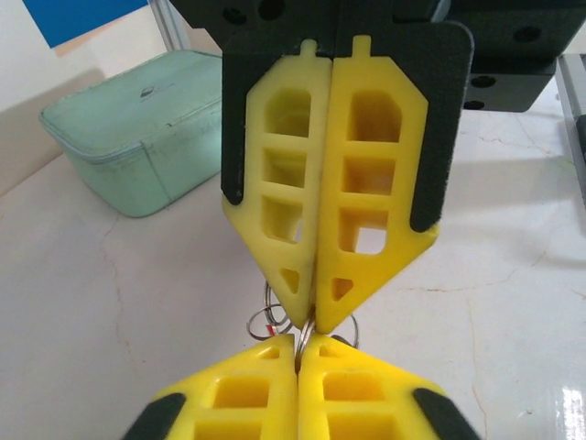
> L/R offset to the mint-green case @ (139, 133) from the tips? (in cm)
17.1 cm left.
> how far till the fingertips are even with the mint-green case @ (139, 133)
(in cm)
Roughly 31.9 cm.
